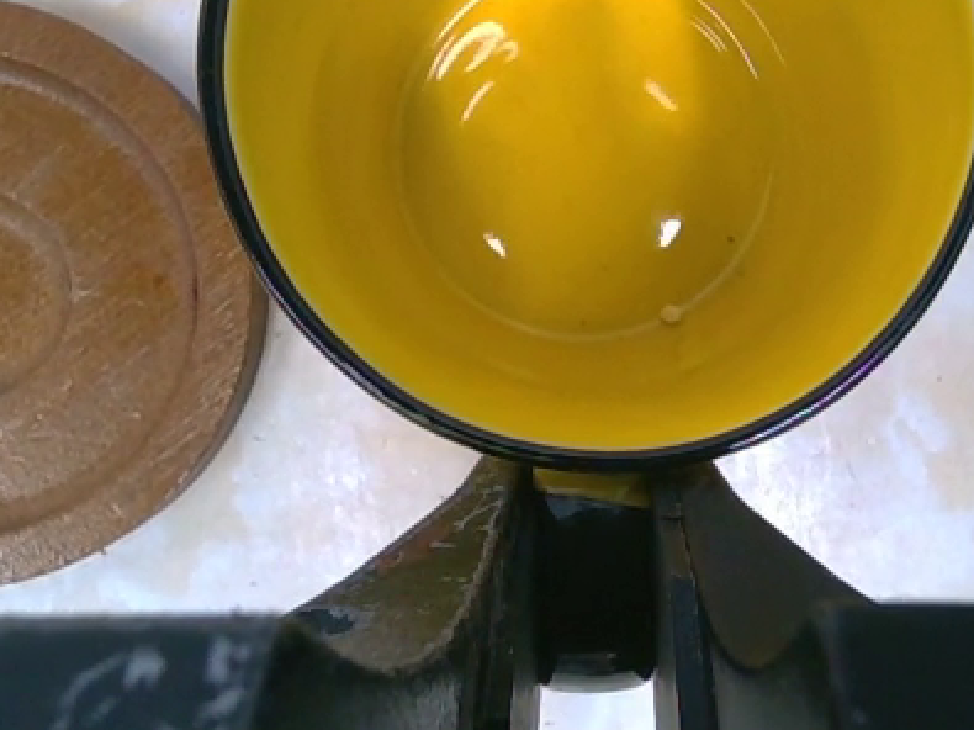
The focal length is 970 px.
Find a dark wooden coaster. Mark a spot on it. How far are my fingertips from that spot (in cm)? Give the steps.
Where the fingertips would meet: at (606, 437), depth ≈ 14.9 cm
Dark wooden coaster: at (53, 304), depth ≈ 18.1 cm
Ahead = object depth − fingertip depth = 18.1 − 14.9 = 3.2 cm
Right of the fingertips ≈ -10.6 cm
Down from the fingertips ≈ -2.0 cm
Straight-line distance = √(ahead² + right² + down²) = √(3.2² + (-10.6)² + (-2.0)²) = 11.3 cm
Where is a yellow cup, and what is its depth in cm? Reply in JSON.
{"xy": [600, 28], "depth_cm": 14.6}
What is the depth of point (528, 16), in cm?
14.5
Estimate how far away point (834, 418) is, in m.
0.205
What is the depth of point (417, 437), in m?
0.195
